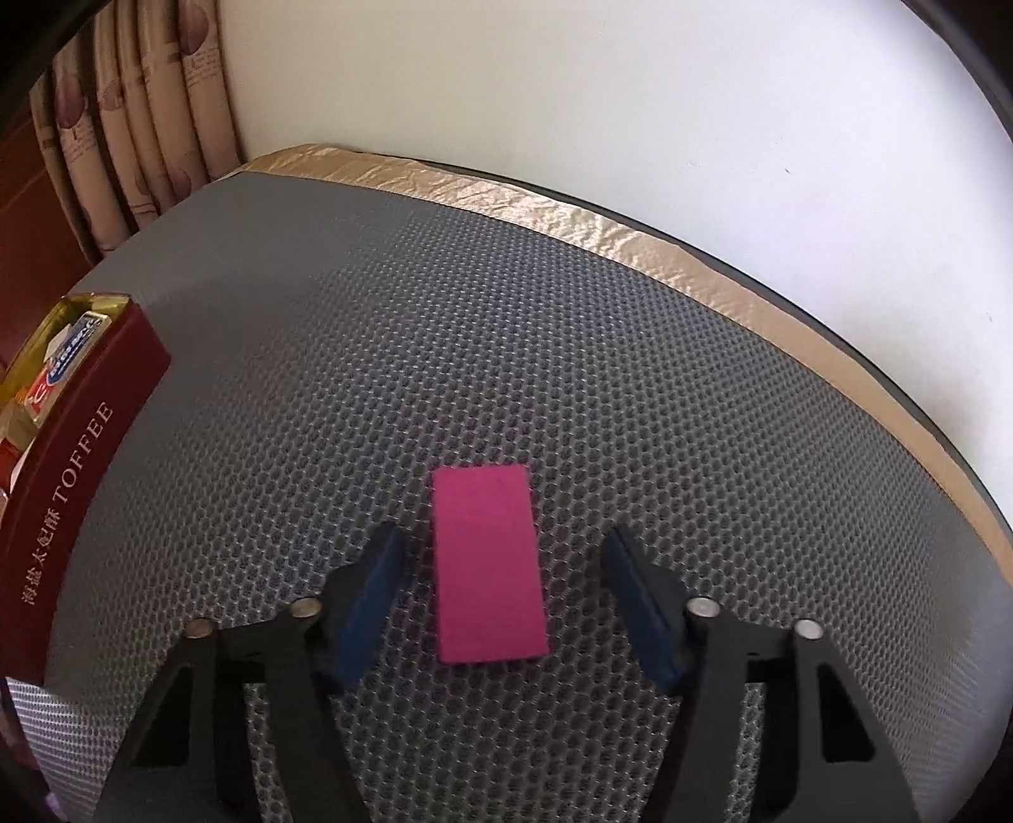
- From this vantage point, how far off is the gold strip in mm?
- Close to 228 millimeters.
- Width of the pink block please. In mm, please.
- Around 26 millimeters, I'd say.
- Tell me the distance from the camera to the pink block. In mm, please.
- I'd estimate 90 millimeters.
